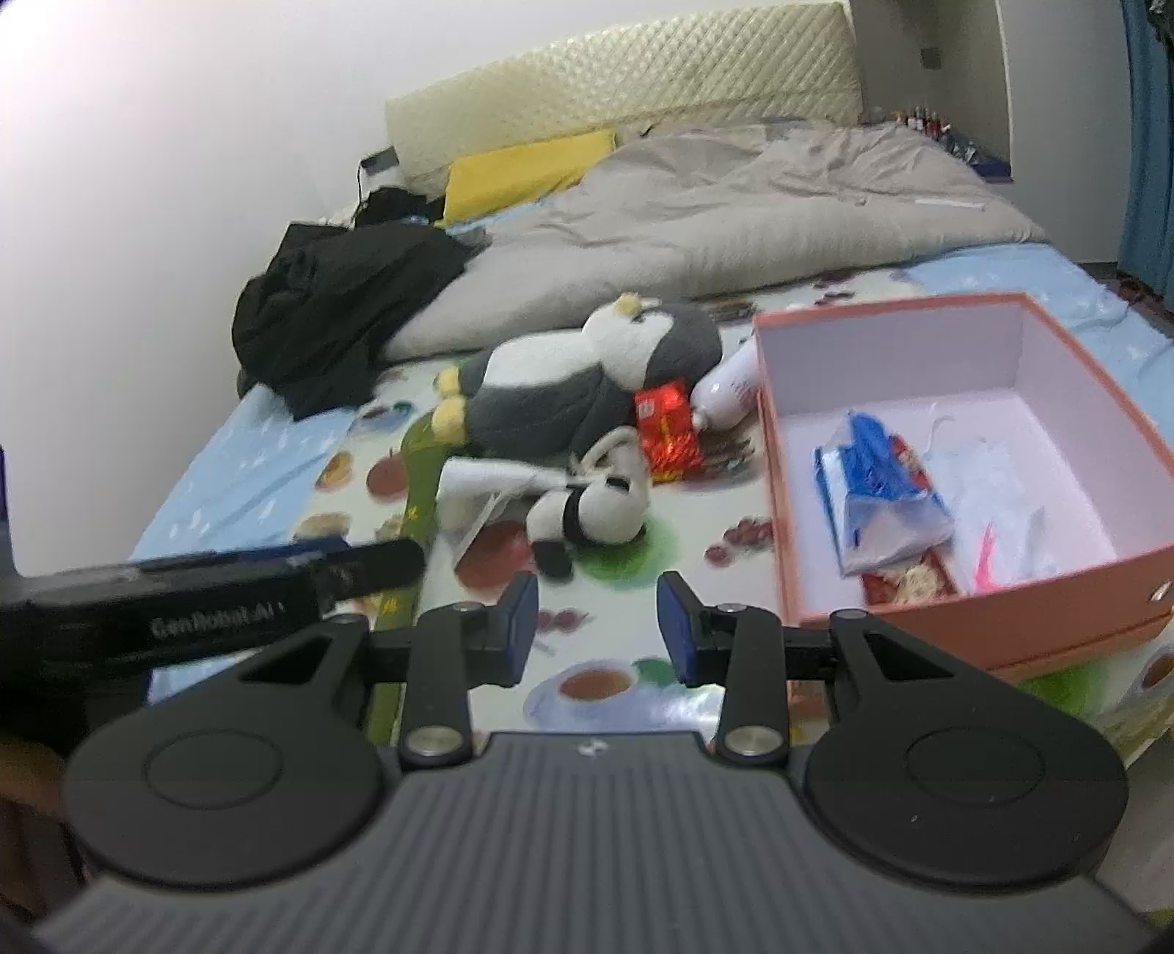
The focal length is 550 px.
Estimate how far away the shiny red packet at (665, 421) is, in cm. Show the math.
Actual span ≈ 9.8 cm
Endpoints: (657, 387), (679, 479)
Apparent span = √((679 − 657)² + (479 − 387)²) = 95 px
Distance from the camera = focal length × actual span / apparent span = 550 × 9.8 / 95 = 56.7 cm
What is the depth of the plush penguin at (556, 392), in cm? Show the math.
Actual span ≈ 31.9 cm
Endpoints: (441, 439), (717, 328)
Apparent span = √((717 − 441)² + (439 − 328)²) = 297 px
Distance from the camera = focal length × actual span / apparent span = 550 × 31.9 / 297 = 59.1 cm
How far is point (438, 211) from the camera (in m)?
1.82
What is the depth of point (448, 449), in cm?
58.8
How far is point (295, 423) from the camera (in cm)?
84.9
